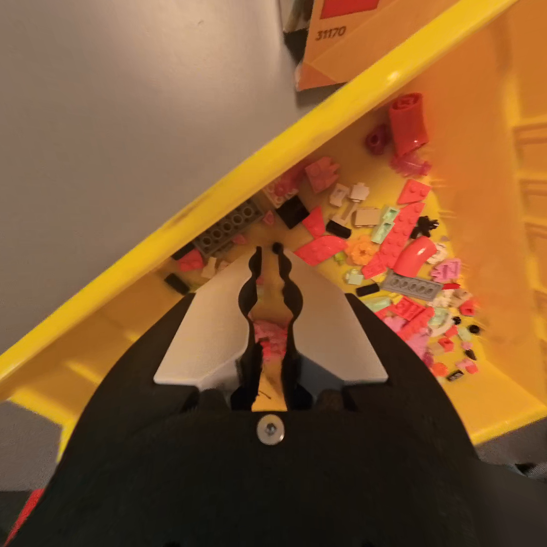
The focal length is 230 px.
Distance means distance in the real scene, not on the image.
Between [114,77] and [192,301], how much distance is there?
4.70 inches

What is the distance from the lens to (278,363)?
200 mm

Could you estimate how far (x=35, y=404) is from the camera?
0.076 meters

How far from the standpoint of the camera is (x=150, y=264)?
0.050m

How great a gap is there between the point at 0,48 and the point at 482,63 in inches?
8.16

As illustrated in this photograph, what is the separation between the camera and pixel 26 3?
0.328 feet

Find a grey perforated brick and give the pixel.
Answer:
[228,228]

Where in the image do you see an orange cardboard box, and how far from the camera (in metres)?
[340, 44], 0.091 metres

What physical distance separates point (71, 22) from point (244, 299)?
5.81 inches

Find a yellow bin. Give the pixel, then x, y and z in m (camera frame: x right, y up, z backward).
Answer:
(219,198), at (-0.011, 0.015, -0.045)

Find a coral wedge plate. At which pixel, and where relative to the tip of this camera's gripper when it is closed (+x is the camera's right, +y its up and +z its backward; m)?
(321,248), offset (0.032, 0.001, -0.002)

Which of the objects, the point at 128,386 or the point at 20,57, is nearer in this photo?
the point at 128,386

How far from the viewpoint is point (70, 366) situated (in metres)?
0.089

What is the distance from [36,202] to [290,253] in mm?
151

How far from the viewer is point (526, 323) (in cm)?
15.2

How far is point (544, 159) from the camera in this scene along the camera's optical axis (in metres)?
0.090

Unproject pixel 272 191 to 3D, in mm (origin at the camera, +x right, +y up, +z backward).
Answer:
(0, 49, -136)

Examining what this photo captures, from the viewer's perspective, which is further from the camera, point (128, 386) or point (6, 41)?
point (6, 41)

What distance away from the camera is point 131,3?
10.3cm

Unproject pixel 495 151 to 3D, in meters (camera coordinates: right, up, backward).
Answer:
(0.100, 0.055, -0.104)

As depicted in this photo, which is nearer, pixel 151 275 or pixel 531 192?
pixel 531 192
